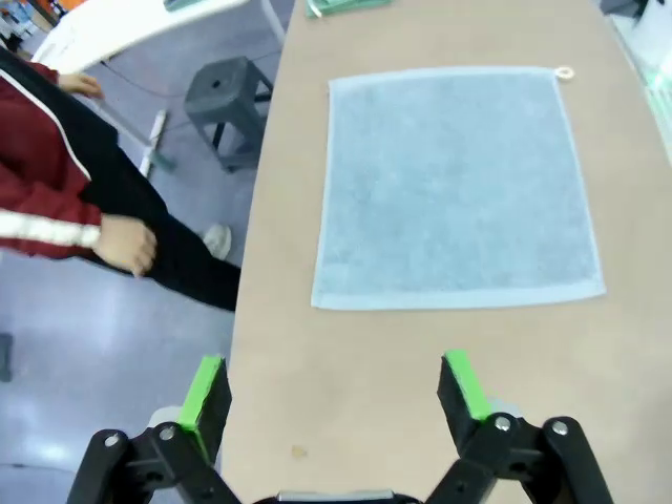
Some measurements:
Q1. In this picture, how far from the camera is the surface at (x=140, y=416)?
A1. 145.8cm.

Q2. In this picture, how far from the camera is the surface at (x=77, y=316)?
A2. 173.4cm.

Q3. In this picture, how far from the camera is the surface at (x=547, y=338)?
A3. 36.6cm.

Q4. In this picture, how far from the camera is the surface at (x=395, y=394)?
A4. 39.4cm.

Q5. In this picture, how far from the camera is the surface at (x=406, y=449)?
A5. 37.3cm.

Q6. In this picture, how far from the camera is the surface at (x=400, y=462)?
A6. 37.1cm.

